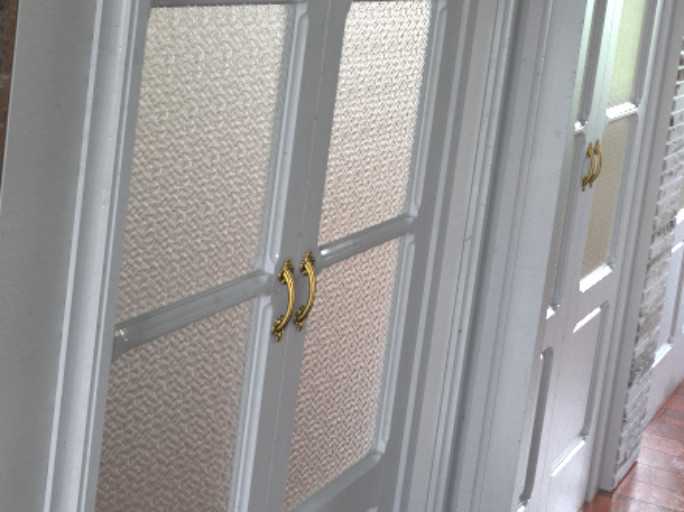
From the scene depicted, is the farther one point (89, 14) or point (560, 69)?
point (560, 69)

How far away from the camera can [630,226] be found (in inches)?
154

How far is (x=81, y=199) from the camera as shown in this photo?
1.41 m

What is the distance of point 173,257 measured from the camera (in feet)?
5.68

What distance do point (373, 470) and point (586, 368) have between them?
1497 millimetres

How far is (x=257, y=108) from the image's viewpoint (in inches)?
72.1

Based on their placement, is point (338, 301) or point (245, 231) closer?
point (245, 231)

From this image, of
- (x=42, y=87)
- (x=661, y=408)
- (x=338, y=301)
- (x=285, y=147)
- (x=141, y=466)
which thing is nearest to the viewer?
(x=42, y=87)

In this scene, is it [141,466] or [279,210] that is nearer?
[141,466]

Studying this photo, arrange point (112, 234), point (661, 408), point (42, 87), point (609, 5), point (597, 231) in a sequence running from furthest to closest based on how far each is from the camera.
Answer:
point (661, 408) → point (597, 231) → point (609, 5) → point (112, 234) → point (42, 87)

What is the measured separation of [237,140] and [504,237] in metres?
0.92

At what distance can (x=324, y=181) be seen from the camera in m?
2.03

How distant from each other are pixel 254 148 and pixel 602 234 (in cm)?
203

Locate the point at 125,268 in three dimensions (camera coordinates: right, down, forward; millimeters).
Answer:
(-250, 12, 1639)

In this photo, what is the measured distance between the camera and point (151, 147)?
64.0 inches

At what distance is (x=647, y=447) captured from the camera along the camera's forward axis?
181 inches

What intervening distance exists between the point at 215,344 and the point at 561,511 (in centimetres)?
220

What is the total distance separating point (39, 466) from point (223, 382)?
48 cm

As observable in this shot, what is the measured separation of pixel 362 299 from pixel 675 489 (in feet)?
7.56

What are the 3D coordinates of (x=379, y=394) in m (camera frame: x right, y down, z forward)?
(0.07, 0.24, 2.46)

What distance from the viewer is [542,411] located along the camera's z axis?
11.4 feet

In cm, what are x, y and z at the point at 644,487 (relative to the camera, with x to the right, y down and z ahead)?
(92, 71, 427)

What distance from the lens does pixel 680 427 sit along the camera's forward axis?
480 centimetres
